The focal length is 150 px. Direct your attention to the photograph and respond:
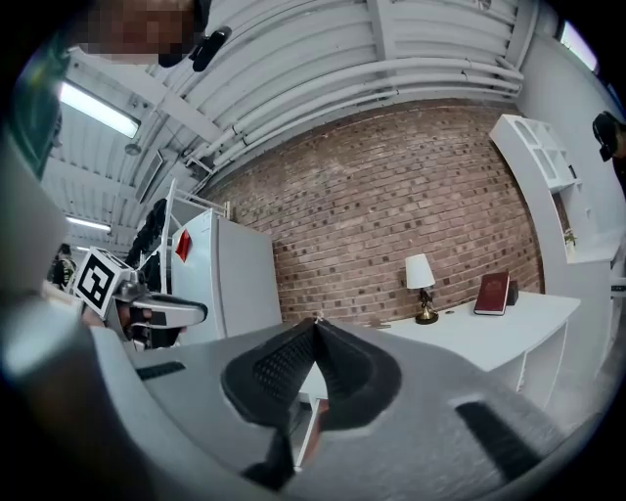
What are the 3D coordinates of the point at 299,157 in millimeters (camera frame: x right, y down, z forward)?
(-151, -844, 1275)

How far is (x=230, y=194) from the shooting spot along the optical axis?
61.57 inches

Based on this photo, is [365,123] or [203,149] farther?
[203,149]

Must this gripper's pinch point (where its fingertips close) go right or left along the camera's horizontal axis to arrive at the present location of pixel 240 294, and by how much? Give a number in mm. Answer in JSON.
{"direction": "left", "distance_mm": 398}

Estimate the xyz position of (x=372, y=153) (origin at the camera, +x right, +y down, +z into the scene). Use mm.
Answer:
(453, -747, 1032)

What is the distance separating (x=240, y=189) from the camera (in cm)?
150.8

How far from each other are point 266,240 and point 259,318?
0.553 m

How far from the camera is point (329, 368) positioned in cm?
8.3

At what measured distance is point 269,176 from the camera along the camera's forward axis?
1.369 m

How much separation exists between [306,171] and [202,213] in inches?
35.53

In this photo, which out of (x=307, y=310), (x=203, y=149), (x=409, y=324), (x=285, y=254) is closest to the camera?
(x=409, y=324)

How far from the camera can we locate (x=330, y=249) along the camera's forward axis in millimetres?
1044

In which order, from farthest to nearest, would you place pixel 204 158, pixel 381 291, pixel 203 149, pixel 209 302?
pixel 204 158 > pixel 203 149 > pixel 381 291 > pixel 209 302

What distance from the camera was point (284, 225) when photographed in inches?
47.76

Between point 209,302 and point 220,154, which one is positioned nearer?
point 209,302

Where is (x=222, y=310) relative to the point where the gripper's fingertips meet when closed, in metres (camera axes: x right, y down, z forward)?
(-0.426, 0.248, 0.483)

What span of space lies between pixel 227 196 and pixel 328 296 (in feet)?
5.276

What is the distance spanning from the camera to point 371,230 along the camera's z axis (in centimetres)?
96.2

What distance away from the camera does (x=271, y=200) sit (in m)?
1.305

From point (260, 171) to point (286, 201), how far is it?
0.555 m

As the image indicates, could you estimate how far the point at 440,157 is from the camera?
0.831m

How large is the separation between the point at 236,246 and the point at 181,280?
39.5 cm

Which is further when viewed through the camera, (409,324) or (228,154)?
(228,154)

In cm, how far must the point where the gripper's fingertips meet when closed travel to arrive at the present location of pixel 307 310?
102.1

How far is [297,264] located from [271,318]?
43.1 centimetres

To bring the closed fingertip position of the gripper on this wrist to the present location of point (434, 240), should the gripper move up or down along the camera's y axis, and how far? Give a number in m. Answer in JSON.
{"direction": "up", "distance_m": 0.090}

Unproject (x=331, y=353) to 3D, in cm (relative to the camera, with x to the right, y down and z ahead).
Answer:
(1.0, 6.9, 8.3)
